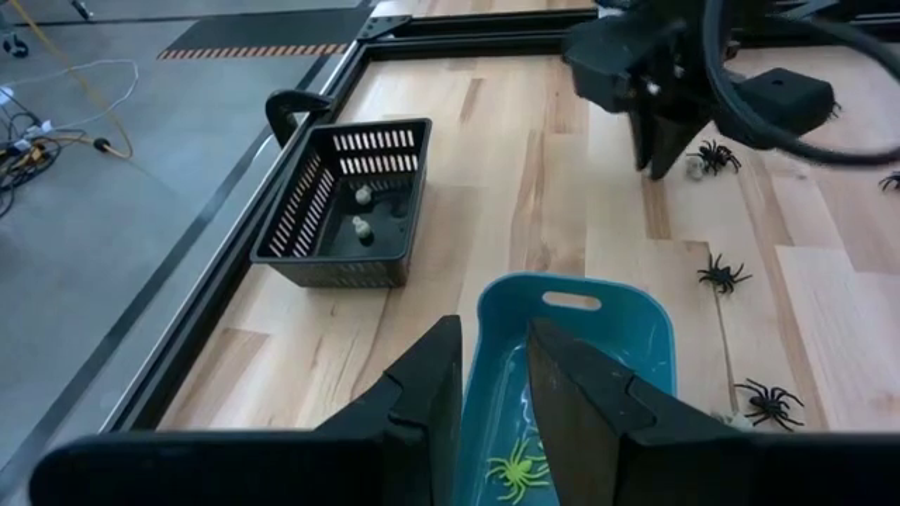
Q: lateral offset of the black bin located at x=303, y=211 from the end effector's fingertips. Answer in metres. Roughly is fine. Around 0.14 m left.
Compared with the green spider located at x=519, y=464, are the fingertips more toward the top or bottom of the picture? The fingertips are closer to the top edge than the green spider located at x=519, y=464.
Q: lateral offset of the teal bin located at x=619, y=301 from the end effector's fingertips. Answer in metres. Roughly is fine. Around 0.08 m right.
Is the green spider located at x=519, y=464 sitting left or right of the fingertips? Right, no doubt.
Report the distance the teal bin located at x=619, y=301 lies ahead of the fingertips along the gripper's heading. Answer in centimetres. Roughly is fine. About 14 cm along the axis.
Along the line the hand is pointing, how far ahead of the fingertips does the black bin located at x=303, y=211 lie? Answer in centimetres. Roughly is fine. Estimated 27 cm.
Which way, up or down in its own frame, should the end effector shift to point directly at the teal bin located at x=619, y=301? You'd move down.
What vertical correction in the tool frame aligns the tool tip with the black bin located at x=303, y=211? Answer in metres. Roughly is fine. You'd move 0.04 m down.
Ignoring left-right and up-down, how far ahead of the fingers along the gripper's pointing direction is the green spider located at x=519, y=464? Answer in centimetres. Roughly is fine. About 10 cm along the axis.
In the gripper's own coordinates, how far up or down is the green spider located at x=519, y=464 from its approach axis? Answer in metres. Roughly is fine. Move 0.14 m down.
